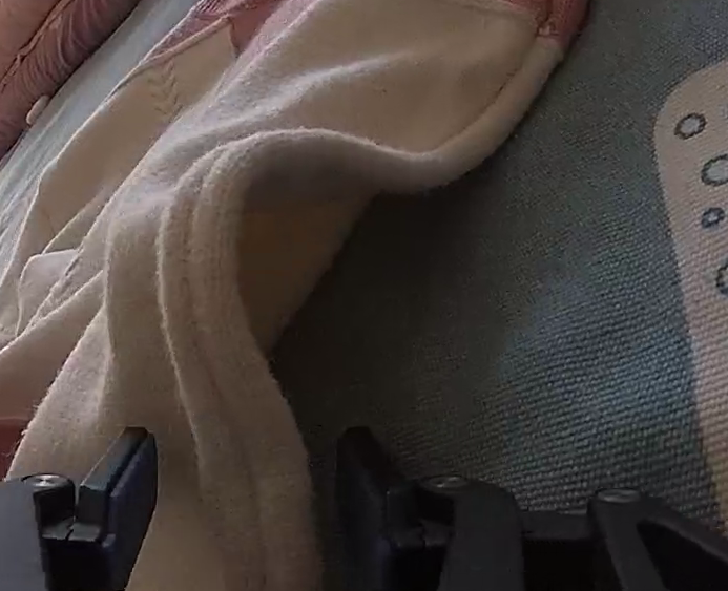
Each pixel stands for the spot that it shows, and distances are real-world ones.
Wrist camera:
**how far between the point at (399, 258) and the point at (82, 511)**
119 millimeters.

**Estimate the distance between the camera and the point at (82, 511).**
98 millimeters.

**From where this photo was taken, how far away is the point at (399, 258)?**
200 millimeters.

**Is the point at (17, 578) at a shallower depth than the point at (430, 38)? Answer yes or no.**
Yes.

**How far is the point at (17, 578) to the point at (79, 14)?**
1201 millimeters.

